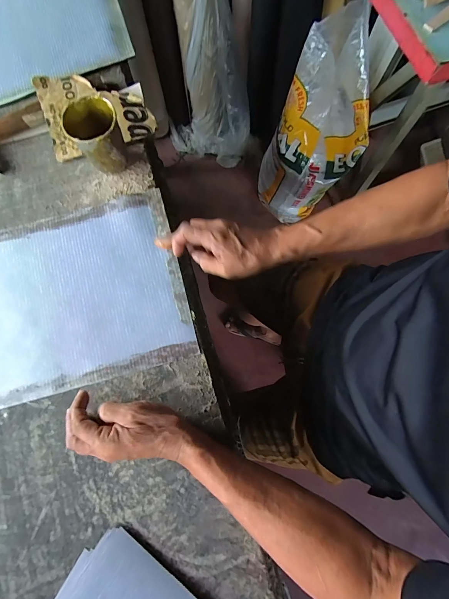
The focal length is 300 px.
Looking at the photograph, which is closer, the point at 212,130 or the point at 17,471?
the point at 17,471

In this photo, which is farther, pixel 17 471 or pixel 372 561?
pixel 17 471

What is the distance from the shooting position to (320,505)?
30.6cm

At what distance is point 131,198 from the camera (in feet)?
1.49

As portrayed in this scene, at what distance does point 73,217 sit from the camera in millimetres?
454

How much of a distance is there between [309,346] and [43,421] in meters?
0.41

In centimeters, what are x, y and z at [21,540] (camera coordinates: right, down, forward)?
(-24.5, 29.0, 35.3)

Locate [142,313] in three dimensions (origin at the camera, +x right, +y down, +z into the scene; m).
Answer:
(-0.114, 0.020, 0.416)

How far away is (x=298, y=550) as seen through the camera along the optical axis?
27.4 centimetres

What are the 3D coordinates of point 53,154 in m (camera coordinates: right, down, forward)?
(-0.267, -0.225, 0.480)

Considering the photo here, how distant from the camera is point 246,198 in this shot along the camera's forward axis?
134.4cm

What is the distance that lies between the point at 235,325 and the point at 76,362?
77.8 centimetres

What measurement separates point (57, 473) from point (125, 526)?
4.18 inches

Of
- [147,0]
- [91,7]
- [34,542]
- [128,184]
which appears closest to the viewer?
[34,542]

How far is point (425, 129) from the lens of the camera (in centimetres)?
142.0

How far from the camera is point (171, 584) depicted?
0.33m

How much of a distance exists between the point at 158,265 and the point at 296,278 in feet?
0.93

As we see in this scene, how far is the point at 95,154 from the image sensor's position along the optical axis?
16.19 inches

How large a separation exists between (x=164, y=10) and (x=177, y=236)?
1012 millimetres

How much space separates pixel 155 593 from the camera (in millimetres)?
320

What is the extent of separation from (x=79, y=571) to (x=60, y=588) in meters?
0.03

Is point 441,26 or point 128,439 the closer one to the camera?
point 128,439

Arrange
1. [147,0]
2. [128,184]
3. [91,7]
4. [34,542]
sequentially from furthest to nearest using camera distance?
1. [147,0]
2. [91,7]
3. [128,184]
4. [34,542]
